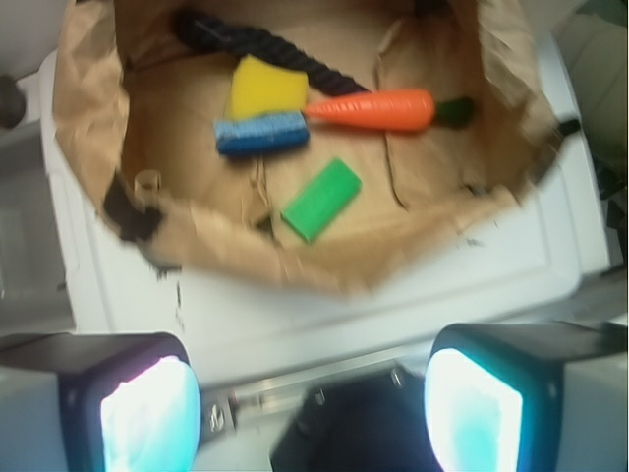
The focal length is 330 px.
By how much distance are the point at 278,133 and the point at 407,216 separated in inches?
4.55

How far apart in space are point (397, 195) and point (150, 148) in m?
0.192

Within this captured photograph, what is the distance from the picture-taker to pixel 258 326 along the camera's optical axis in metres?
0.250

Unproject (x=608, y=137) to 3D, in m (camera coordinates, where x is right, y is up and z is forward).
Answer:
(0.408, 0.136, 0.380)

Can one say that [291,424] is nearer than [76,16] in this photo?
No

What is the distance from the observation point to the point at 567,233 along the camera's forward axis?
0.834 feet

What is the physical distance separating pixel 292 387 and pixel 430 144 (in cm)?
21.9

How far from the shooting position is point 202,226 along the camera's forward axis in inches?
5.07

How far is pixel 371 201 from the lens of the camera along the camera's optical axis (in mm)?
250

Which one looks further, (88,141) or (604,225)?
(604,225)

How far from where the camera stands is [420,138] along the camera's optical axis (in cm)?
25.1

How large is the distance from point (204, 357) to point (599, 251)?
0.340 meters

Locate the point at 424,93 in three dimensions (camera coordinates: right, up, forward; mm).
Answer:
(91, 107, 231)

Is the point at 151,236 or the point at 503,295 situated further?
the point at 503,295

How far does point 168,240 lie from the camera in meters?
0.136

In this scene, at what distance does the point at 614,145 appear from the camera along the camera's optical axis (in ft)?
1.253

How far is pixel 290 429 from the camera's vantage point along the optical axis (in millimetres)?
240

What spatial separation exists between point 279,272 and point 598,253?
291mm

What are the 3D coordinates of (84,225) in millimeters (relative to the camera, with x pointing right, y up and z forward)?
(-171, 12, 250)

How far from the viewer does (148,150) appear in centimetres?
24.5

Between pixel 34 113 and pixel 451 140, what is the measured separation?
0.345 m
